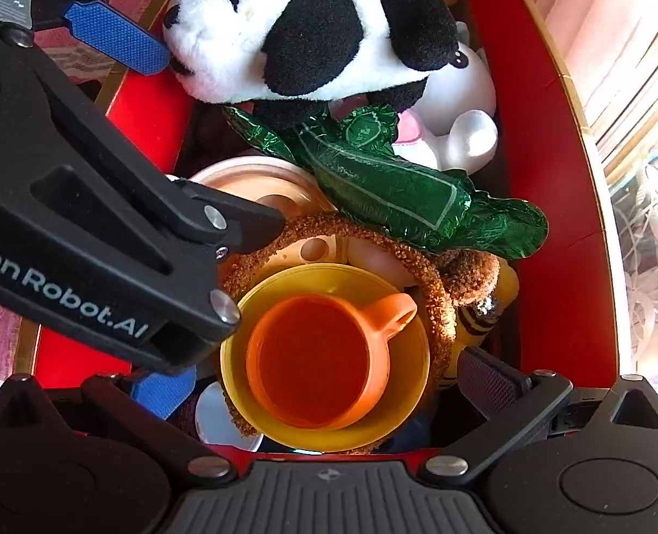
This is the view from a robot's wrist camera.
Q1. From this vantage point, how far off is pixel (405,138)?
A. 35.9 cm
B. 24.0 cm
A1. B

Q2. Depth estimate for pixel (504,227), please.
A. 7.6 cm
B. 14.9 cm
A2. B

Q3. how far past pixel (308,77) is pixel (210,140), depth-wise
A. 3.3 cm
B. 10.7 cm
C. 19.3 cm
D. 6.0 cm
A3. D

Q4. Tell me the distance from the viewpoint to pixel (244,407).
A. 18.2 cm
B. 8.5 cm
C. 12.5 cm
A4. A

Q5. Estimate the real-world distance between pixel (308,77) and pixel (644,92).
A. 133.9 cm
B. 80.3 cm
A5. B

Q6. What is the direct line distance between pixel (504,227) and pixel (405,138)?
A. 11.3 cm
B. 35.8 cm
C. 20.1 cm
A6. A

